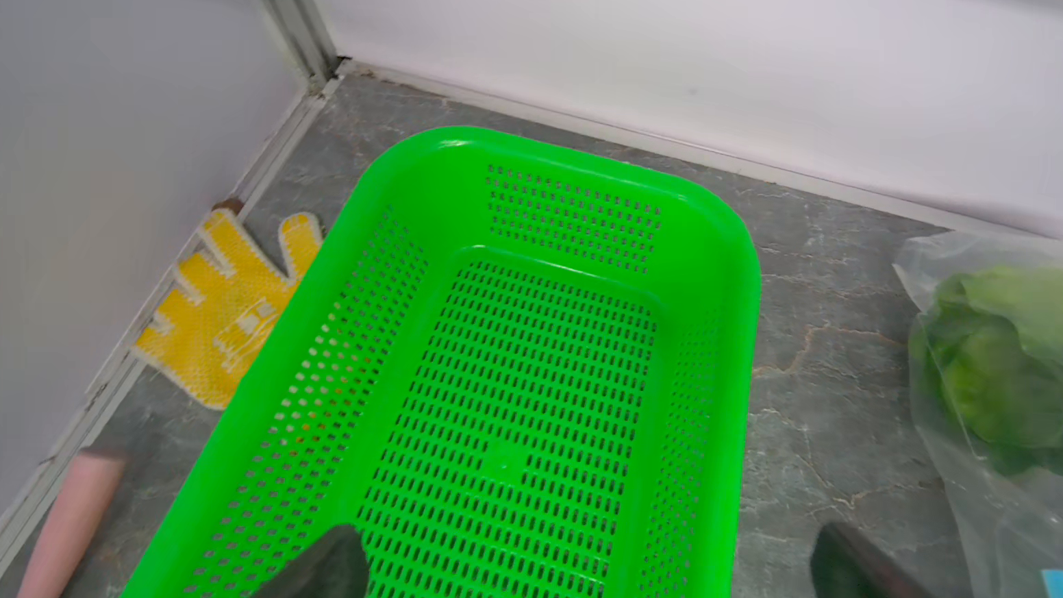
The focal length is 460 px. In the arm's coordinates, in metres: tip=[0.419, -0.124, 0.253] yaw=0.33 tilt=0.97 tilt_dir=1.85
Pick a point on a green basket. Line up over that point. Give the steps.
Green basket: at (748, 284)
Where the gripper would land: (552, 556)
Offset right in the image ≈ 0.116 m
Offset up in the image ≈ 0.137 m
Image right, in the arm's axes = (cos(yaw), sin(yaw)) = (cos(0.33), sin(0.33)) = (0.946, 0.324)
Image up, in the arm's axes = (-sin(yaw), cos(yaw)) = (-0.324, 0.946)
Move = offset right * image right + offset up * image up = 0.116 * (0.946, 0.324) + 0.137 * (-0.324, 0.946) = (0.065, 0.167) m
Target = tip + move = (0.419, -0.124) + (0.065, 0.167) = (0.484, 0.043) m
Length of the move = sqrt(0.065^2 + 0.167^2) = 0.179 m
Already lined up (within 0.02 m)? 0.179 >= 0.02, so no
